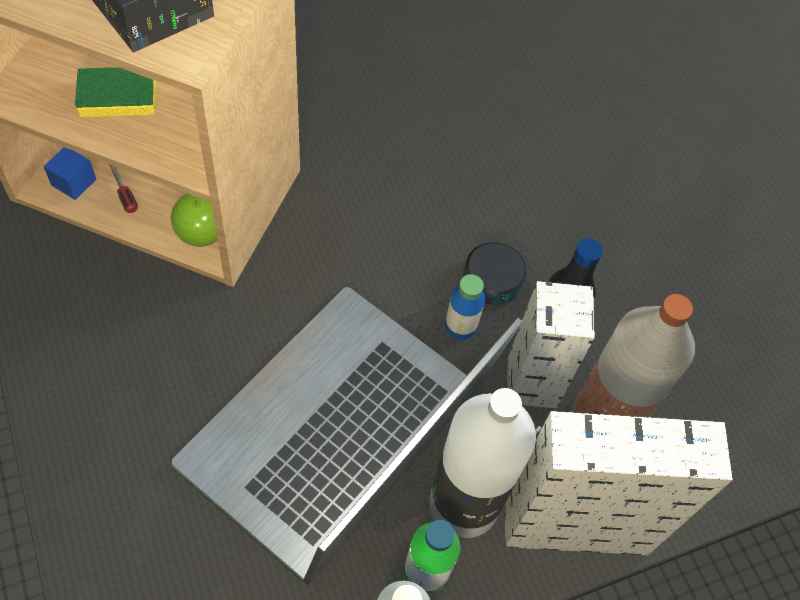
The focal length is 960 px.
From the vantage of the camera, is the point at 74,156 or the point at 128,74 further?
the point at 74,156

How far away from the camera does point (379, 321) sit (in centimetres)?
129.4

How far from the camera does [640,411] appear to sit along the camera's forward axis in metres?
1.11

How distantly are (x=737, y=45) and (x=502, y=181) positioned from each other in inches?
20.13

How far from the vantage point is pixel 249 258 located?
134.2cm

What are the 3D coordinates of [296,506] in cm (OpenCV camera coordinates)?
(-12.5, 24.9, 116.0)

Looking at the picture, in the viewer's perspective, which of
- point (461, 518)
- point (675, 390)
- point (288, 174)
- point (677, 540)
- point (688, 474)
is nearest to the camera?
point (688, 474)

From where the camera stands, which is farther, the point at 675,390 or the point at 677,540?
the point at 675,390

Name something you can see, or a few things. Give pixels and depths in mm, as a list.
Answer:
- screwdriver (125, 194): 1344 mm
- box (614, 482): 950 mm

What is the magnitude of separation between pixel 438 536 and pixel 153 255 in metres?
0.59

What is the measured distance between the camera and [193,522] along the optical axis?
1.16m

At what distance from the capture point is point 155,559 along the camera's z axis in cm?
113.1

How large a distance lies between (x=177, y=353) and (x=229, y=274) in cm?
12.5

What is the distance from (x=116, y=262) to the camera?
4.344 ft

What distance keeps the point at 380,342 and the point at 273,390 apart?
6.11 inches

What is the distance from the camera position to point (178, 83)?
98.0 centimetres

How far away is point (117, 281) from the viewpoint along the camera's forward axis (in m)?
1.31

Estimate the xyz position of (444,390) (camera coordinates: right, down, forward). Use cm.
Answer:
(5.8, 11.7, 124.9)
